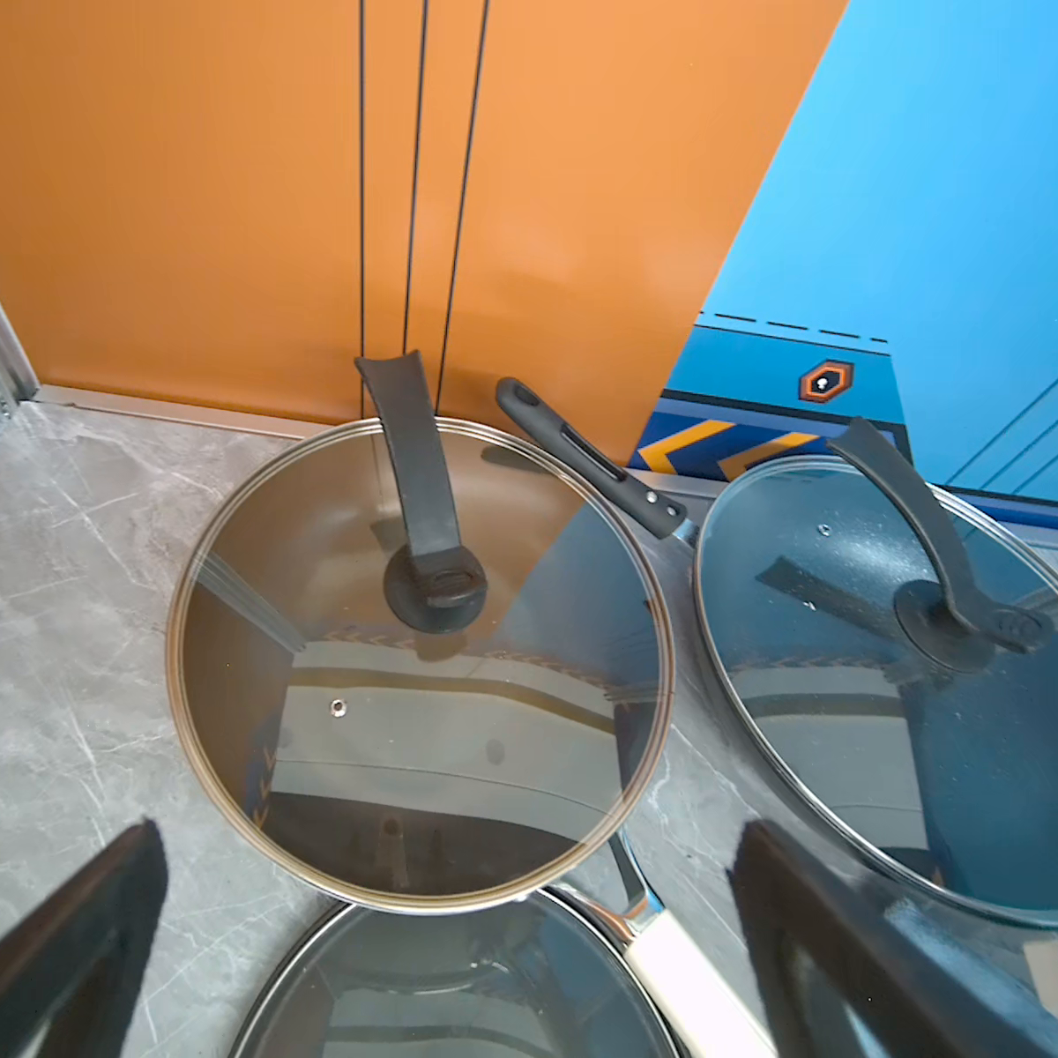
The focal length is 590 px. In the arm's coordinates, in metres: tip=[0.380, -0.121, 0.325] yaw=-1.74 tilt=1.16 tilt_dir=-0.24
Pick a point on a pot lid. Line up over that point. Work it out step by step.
Pot lid: pixel (505, 982)
Going straight down, the gripper lands at: (375, 982)
Gap right in the picture ≈ 0.074 m
Gap up in the picture ≈ 0.000 m
Picture right, in the arm's axes = (cos(yaw), sin(yaw)) = (cos(-1.74), sin(-1.74)) = (-0.168, -0.986)
Picture up, in the arm's axes = (-sin(yaw), cos(yaw)) = (0.986, -0.168)
Move = gap right * picture right + gap up * picture up = 0.074 * (-0.168, -0.986) + 0.000 * (0.986, -0.168) = (-0.012, -0.073) m
Target = tip + move = (0.380, -0.121) + (-0.012, -0.073) = (0.368, -0.194) m
Length of the move = sqrt((-0.012)^2 + (-0.073)^2) = 0.074 m
Lined up to begin with (within 0.02 m)? 0.074 >= 0.02, so no
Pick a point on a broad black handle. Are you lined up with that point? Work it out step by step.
Broad black handle: pixel (523, 406)
Going straight down, the gripper lands at: (375, 982)
Gap right in the picture ≈ 0.079 m
Gap up in the picture ≈ 0.320 m
Picture right, in the arm's axes = (cos(yaw), sin(yaw)) = (cos(-1.74), sin(-1.74)) = (-0.168, -0.986)
Picture up, in the arm's axes = (-sin(yaw), cos(yaw)) = (0.986, -0.168)
Move = gap right * picture right + gap up * picture up = 0.079 * (-0.168, -0.986) + 0.320 * (0.986, -0.168) = (0.302, -0.132) m
Target = tip + move = (0.380, -0.121) + (0.302, -0.132) = (0.682, -0.253) m
Length of the move = sqrt(0.302^2 + (-0.132)^2) = 0.330 m
Lined up (within 0.02 m)? 0.330 >= 0.02, so no
